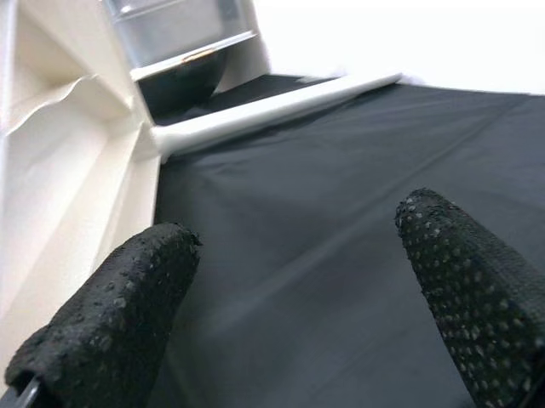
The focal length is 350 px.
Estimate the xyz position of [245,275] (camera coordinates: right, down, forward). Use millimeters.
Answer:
(-22, 55, 260)

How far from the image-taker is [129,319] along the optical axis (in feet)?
0.201

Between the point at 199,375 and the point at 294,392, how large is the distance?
0.185ft

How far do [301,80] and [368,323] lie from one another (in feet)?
2.370

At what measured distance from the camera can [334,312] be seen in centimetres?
21.4

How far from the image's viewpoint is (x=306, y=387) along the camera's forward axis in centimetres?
17.8

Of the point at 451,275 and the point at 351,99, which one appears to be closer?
the point at 451,275

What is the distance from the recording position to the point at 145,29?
848mm

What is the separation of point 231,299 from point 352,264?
8.8 centimetres

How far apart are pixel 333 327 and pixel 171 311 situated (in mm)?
145

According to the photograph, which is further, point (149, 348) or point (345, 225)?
point (345, 225)

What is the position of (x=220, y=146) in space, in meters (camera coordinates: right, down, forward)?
(-0.085, -0.086, 0.536)

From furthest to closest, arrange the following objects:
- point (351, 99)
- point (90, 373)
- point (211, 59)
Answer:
point (211, 59)
point (351, 99)
point (90, 373)

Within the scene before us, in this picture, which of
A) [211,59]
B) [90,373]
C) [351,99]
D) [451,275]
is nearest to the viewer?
[90,373]

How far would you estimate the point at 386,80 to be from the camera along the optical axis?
1.967 ft

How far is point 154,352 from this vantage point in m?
0.071

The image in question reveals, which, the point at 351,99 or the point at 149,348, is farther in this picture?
the point at 351,99

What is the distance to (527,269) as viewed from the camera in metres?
0.062

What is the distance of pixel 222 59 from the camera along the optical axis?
0.967m

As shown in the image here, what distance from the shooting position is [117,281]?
0.210ft

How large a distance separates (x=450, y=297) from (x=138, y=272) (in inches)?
2.60

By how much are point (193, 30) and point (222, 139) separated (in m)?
0.526

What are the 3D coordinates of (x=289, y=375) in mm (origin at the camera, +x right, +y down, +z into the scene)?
(8, 93, 186)
